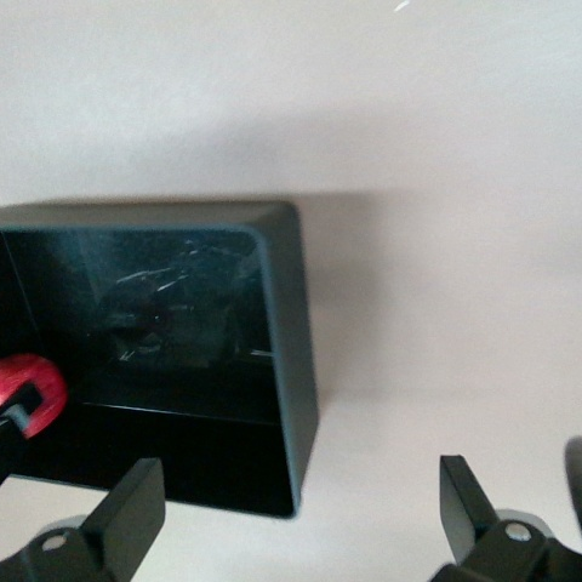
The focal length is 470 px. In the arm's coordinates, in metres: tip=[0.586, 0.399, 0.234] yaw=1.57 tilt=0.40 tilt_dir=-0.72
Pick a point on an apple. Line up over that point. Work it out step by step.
Apple: pixel (13, 388)
Spot straight below the gripper: (393, 253)
Gap right in the picture ~ -0.319 m
Gap up in the picture ~ -0.118 m
Picture right, in the arm's axes = (cos(yaw), sin(yaw)) = (cos(1.57), sin(1.57)) = (0.001, 1.000)
Picture up, in the arm's axes = (-sin(yaw), cos(yaw)) = (-1.000, 0.001)
Move = gap right * picture right + gap up * picture up = -0.319 * (0.001, 1.000) + (-0.118) * (-1.000, 0.001) = (0.118, -0.319) m
Target = tip + move = (0.586, 0.399) + (0.118, -0.319) = (0.704, 0.080) m
Distance to move = sqrt(0.118**2 + (-0.319)**2) = 0.340 m
Already lined up (within 0.02 m)? 0.340 >= 0.02, so no
